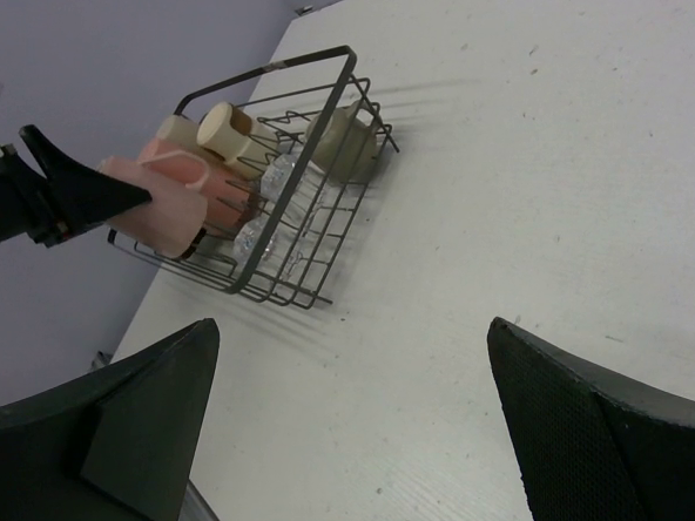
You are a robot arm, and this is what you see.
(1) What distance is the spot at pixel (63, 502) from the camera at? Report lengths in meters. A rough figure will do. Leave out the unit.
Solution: 0.07
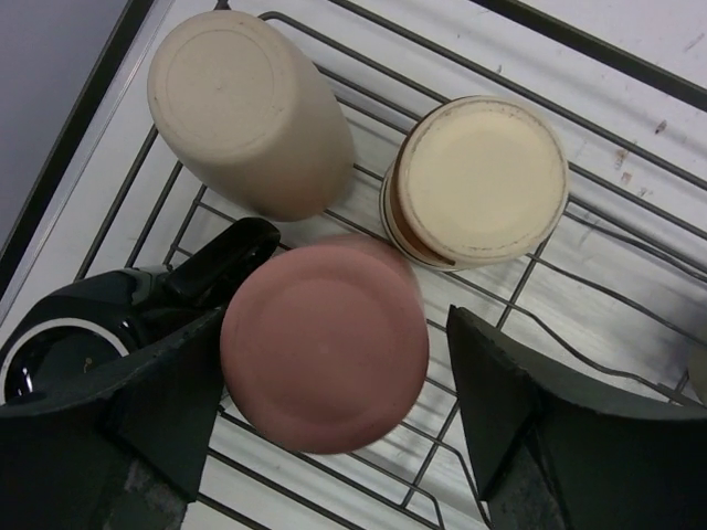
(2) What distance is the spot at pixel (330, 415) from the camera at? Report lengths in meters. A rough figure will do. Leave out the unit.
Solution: 0.12
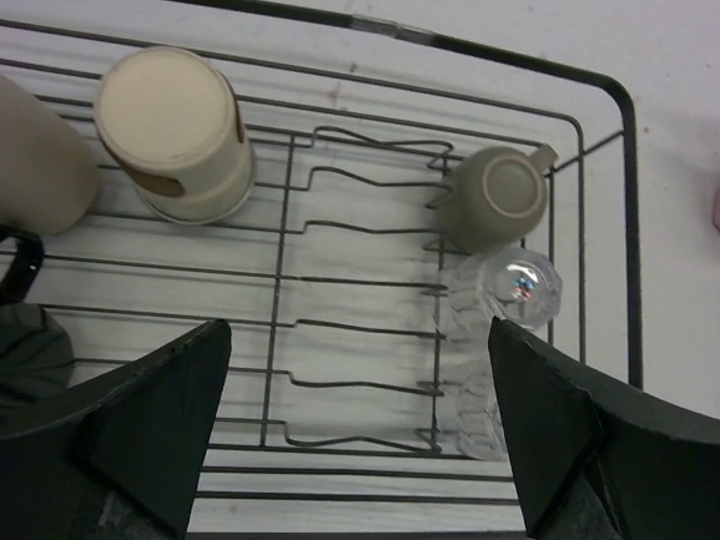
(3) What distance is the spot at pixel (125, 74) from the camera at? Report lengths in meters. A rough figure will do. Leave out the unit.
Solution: 0.24
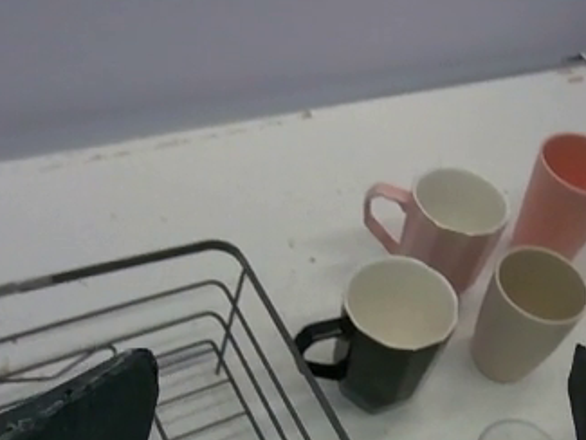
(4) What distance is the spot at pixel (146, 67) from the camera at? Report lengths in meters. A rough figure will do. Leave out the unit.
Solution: 0.74
